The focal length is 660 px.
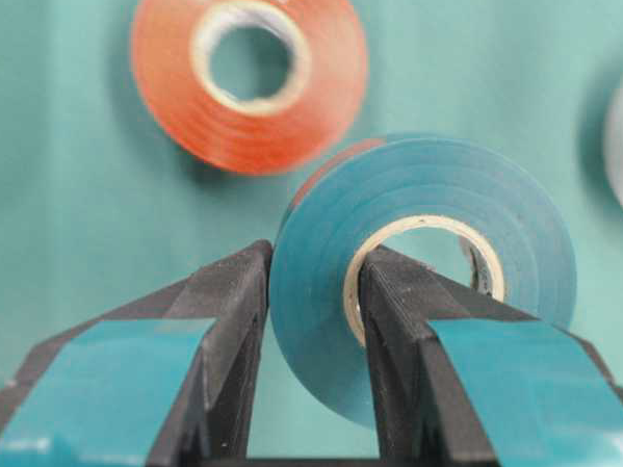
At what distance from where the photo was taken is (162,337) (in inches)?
3.59

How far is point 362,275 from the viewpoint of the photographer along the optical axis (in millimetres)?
135

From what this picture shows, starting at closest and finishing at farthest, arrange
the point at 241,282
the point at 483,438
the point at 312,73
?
the point at 483,438 < the point at 241,282 < the point at 312,73

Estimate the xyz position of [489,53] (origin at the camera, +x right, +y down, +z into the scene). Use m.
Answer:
(0.065, -0.066, 0.245)

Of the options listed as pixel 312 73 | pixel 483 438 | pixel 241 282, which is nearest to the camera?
pixel 483 438

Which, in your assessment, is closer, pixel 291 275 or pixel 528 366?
pixel 528 366

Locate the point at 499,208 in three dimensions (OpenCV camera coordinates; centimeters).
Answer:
(3.8, -0.5, 13.5)

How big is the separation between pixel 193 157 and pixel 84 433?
167mm

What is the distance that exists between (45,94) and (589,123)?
7.74 inches

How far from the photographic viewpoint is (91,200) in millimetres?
223

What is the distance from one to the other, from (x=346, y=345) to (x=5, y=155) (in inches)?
5.68

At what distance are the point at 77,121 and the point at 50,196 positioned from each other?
27 mm

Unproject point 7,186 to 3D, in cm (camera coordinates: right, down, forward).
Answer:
(-10.2, -1.6, 21.9)

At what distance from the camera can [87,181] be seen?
0.223 m

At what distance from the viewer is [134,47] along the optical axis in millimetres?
208

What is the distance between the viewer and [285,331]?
139 mm

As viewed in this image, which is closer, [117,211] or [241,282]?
[241,282]

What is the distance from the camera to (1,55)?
0.218 meters

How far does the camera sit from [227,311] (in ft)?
0.350

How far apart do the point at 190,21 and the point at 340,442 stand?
0.153 meters

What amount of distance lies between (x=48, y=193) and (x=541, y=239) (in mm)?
161

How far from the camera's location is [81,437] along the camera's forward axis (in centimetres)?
6.9

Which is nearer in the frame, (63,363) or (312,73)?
(63,363)
